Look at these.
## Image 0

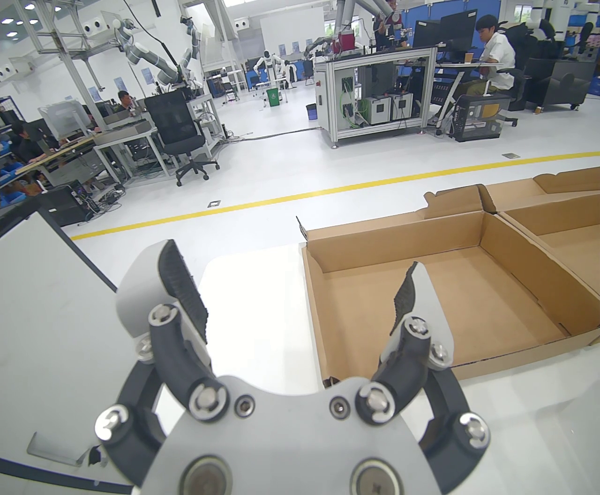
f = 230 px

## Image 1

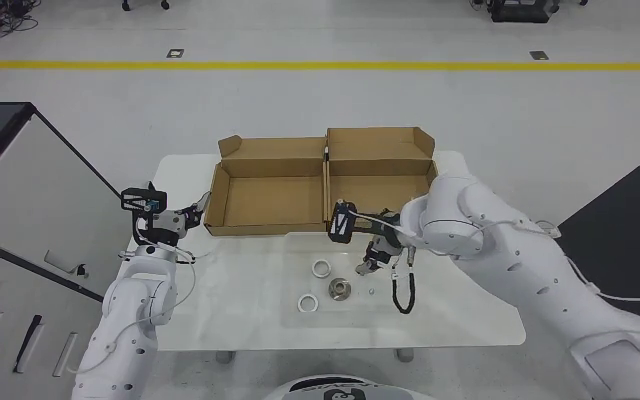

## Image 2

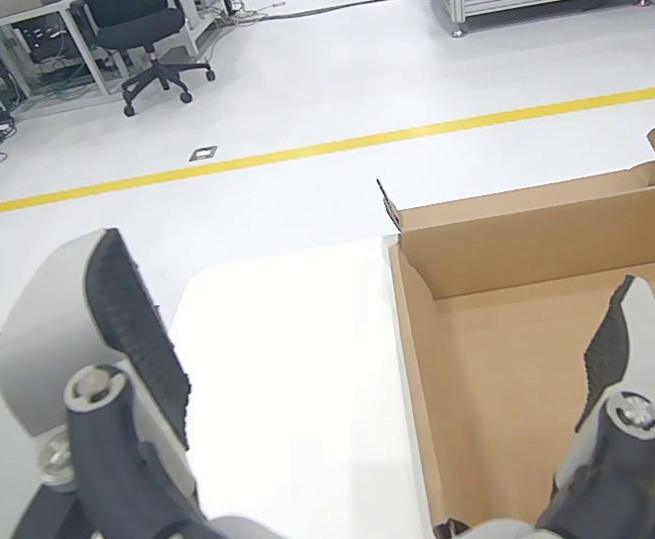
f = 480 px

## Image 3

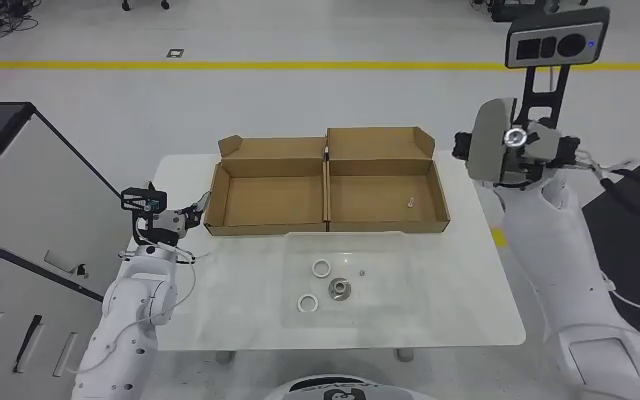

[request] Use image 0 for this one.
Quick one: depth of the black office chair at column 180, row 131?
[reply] 278 centimetres.
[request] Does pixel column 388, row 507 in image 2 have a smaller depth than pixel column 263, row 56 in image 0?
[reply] Yes.
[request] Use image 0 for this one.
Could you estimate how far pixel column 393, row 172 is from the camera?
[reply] 215 centimetres.
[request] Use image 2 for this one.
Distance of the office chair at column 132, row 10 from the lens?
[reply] 286 centimetres.
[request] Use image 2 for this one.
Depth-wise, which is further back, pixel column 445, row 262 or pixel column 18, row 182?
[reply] Pixel column 18, row 182.
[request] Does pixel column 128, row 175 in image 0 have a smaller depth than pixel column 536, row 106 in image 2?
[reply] No.
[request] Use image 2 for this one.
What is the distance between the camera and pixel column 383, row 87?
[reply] 245 centimetres.
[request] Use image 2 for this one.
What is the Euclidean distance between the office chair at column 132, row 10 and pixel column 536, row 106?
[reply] 242 centimetres.
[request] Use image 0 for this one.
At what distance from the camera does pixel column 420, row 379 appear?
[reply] 7 centimetres.
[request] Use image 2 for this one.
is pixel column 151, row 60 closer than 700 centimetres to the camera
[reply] Yes.
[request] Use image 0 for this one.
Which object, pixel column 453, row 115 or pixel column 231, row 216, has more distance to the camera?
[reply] Pixel column 453, row 115.
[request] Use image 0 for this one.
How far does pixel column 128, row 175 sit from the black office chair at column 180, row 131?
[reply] 141 centimetres.
